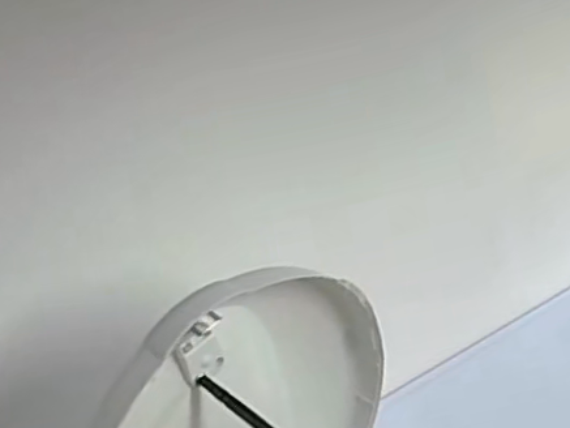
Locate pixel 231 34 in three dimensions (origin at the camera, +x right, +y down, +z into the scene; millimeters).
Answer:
(-58, -196, 843)

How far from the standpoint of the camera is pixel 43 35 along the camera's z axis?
77.5 cm

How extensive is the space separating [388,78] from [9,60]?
1.277 ft

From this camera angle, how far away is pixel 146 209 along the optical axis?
32.53 inches

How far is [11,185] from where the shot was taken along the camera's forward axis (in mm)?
753

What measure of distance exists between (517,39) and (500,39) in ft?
0.057

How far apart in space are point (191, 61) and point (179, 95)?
0.131ft

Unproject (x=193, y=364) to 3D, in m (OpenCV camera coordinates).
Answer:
(-0.045, 0.075, 0.373)

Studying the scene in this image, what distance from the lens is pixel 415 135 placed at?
32.75 inches

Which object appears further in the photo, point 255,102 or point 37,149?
point 255,102

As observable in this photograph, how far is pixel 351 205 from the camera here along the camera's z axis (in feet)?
2.786

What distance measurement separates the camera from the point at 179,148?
0.833 metres

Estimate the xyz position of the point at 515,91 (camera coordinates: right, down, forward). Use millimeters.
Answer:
(239, -126, 786)

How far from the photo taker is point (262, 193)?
849 millimetres

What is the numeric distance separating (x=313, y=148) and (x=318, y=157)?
1.2 centimetres

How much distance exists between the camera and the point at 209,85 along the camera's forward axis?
0.841 meters

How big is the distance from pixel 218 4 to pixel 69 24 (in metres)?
0.160

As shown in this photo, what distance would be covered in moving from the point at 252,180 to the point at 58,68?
0.765 ft

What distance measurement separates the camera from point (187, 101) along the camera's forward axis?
0.836 m
